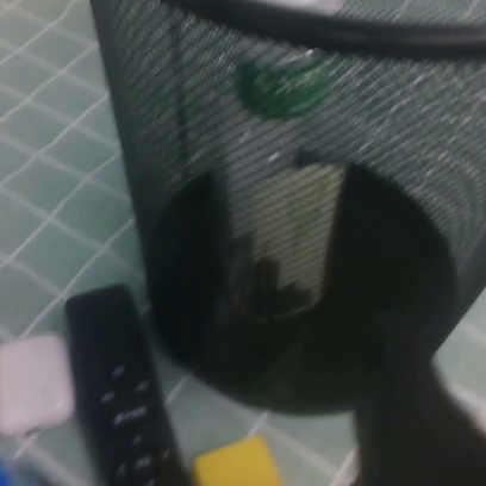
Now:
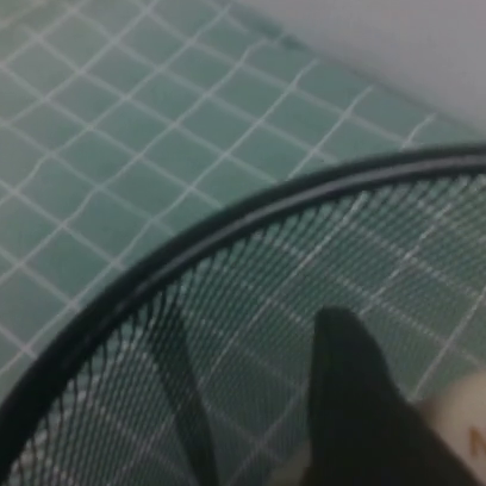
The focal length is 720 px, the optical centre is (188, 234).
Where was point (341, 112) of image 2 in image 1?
out of view
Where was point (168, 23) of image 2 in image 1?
out of view
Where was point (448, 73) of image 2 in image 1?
out of view
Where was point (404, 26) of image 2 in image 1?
out of view
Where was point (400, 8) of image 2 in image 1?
out of view
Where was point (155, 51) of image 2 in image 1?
out of view
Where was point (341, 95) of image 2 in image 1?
out of view
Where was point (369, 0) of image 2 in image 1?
out of view
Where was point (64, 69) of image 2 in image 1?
out of view
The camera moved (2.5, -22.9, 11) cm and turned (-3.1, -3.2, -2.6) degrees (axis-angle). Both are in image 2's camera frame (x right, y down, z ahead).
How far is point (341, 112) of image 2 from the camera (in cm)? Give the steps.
Same point in image 1: out of view, so can't triangulate
Depth: about 56.9 cm
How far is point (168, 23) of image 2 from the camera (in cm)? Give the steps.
Same point in image 1: out of view, so can't triangulate
Depth: about 64.1 cm
